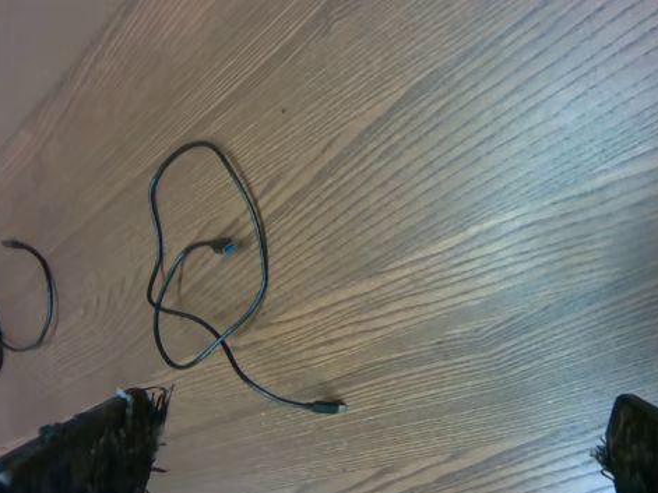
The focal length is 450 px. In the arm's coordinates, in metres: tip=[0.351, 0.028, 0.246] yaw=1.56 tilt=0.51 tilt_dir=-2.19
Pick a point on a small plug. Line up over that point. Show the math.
Small plug: pixel (324, 407)
Where the gripper would land: (542, 252)
Offset right in the picture: about -0.188 m
Offset up in the picture: about -0.161 m
Picture right, in the arm's axes = (cos(yaw), sin(yaw)) = (cos(1.56), sin(1.56)) = (0.011, 1.000)
Picture up, in the arm's axes = (-sin(yaw), cos(yaw)) = (-1.000, 0.011)
Move = offset right * picture right + offset up * picture up = -0.188 * (0.011, 1.000) + (-0.161) * (-1.000, 0.011) = (0.159, -0.190) m
Target = tip + move = (0.351, 0.028) + (0.159, -0.190) = (0.510, -0.162) m
Distance to move = sqrt(0.159^2 + (-0.190)^2) = 0.248 m
Already lined up (within 0.02 m)? 0.248 >= 0.02, so no
